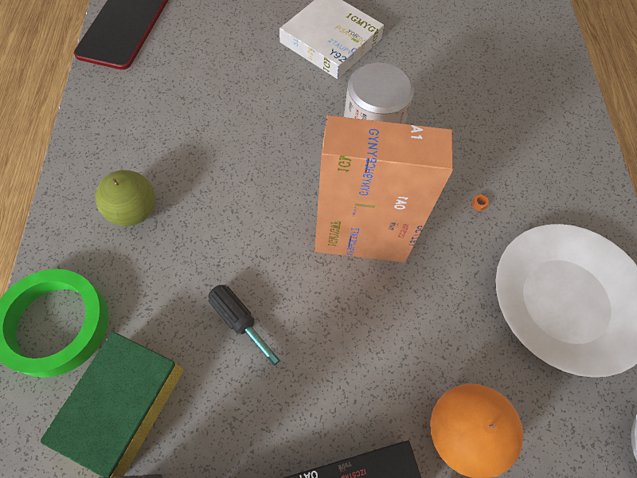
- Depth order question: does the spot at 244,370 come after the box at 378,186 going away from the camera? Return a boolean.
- true
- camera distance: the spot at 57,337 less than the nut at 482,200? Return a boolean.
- true
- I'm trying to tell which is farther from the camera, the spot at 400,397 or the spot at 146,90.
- the spot at 146,90
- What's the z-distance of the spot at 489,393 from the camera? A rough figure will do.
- ~408 millimeters
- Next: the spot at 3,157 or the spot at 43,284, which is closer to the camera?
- the spot at 43,284
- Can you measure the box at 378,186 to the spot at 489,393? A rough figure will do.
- ~201 millimeters
